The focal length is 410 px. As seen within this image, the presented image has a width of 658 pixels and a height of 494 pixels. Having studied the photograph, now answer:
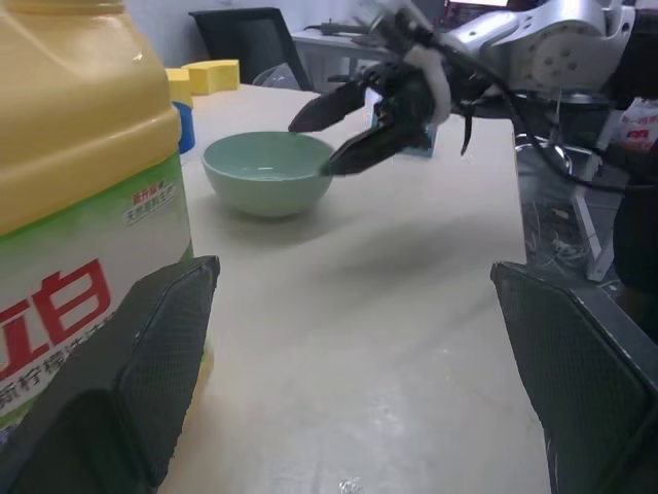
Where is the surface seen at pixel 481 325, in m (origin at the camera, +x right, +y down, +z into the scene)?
(0.104, 0.053, 0.275)

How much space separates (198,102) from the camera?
2.413 feet

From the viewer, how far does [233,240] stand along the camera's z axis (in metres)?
0.357

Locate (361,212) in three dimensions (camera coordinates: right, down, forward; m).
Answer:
(0.032, -0.036, 0.403)

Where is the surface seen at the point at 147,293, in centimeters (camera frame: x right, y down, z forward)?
(-3.3, 0.8, 7.2)

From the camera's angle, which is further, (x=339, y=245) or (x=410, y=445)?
(x=339, y=245)

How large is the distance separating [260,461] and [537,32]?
32.9 cm

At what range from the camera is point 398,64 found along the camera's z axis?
293 millimetres

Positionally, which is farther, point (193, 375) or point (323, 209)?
point (323, 209)

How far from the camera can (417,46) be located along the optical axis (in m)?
0.280

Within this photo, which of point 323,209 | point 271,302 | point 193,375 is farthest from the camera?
point 323,209

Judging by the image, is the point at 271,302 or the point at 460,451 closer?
the point at 460,451

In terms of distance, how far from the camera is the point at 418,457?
0.654 feet

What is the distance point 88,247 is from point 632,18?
361 mm

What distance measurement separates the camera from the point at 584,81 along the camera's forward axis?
301 millimetres

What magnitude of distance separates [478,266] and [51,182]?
0.305m

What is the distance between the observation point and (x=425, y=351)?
256 millimetres

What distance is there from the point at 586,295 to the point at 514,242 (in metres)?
0.319

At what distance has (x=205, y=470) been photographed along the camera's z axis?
19.0 cm

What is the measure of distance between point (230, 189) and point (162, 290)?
0.285 meters

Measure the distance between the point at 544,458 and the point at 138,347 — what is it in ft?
0.702

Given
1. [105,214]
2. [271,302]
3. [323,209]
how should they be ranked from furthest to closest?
[323,209] → [271,302] → [105,214]

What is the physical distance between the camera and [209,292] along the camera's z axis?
0.313 ft
